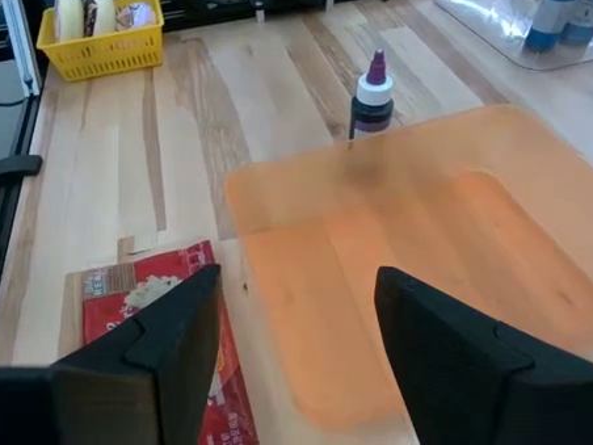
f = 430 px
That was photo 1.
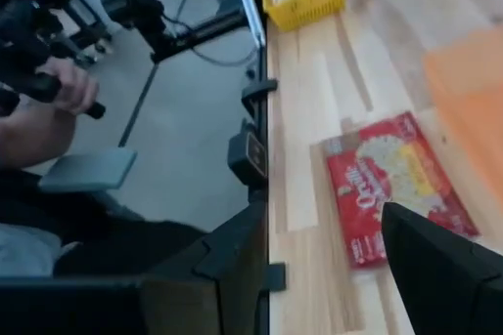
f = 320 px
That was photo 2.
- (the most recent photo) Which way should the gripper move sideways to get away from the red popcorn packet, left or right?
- Left
